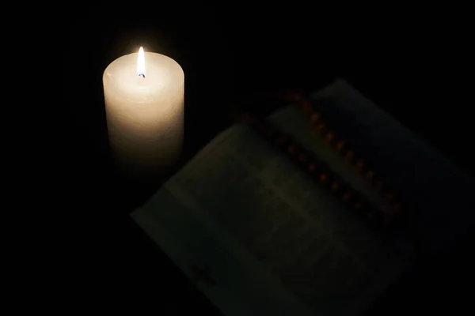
- distance between point (119, 88) and the rosary seen at (324, 168): 18.3 cm
- the candle flame seen at (141, 63) distance from viewpoint: 64.2 cm
- true distance the candle seen at (145, 110) to the candle top rim seen at (147, 85): 2.2 cm
- the candle seen at (145, 110) camera distance: 63.7 cm
- viewer distance to point (97, 102): 76.8 cm
- sensor-to-candle top rim seen at (147, 85) distance: 63.3 cm
- distance camera to the rosary seen at (324, 168): 61.6 cm
- closer to camera (point (119, 88) vs point (41, 17)): point (119, 88)
